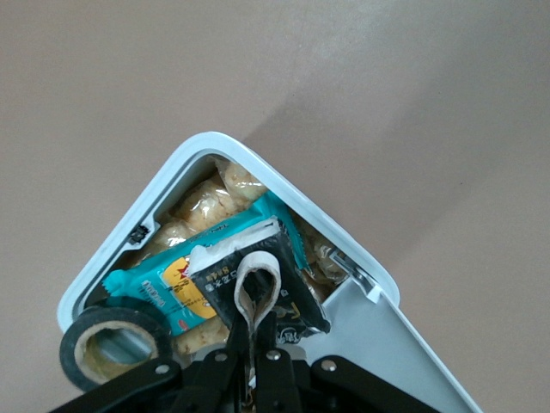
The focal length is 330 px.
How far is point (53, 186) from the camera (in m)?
0.300
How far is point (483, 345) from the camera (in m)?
0.308
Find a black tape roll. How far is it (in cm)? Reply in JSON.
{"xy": [119, 333], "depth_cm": 19.8}
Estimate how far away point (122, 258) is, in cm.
19.5
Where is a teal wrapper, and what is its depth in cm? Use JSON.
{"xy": [142, 281], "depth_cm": 19.0}
